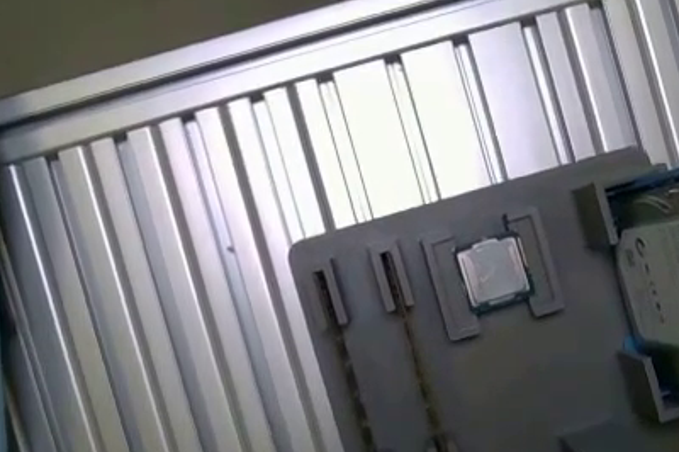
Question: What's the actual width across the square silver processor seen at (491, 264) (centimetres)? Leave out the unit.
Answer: 3.3

